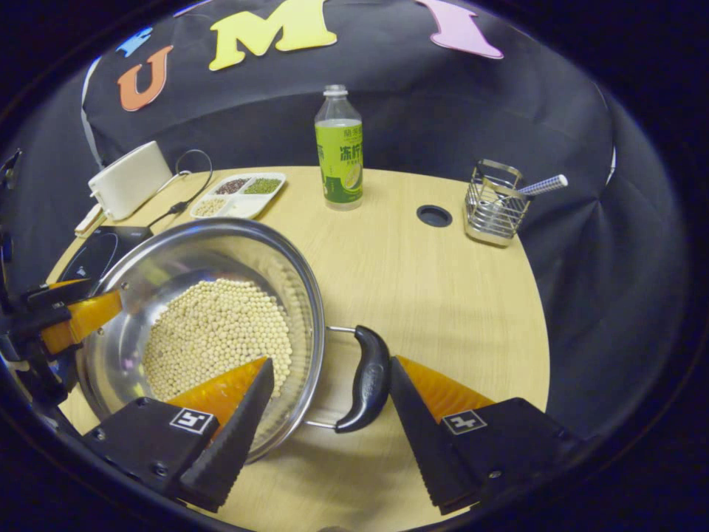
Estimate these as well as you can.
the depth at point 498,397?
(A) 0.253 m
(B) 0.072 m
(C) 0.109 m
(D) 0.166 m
D
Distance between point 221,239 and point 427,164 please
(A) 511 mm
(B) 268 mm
A
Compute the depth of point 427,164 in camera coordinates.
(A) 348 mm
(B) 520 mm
B
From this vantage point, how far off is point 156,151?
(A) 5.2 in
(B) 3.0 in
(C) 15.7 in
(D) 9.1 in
C
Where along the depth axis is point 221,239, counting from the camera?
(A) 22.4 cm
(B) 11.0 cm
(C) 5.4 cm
A
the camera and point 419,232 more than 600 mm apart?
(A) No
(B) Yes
A
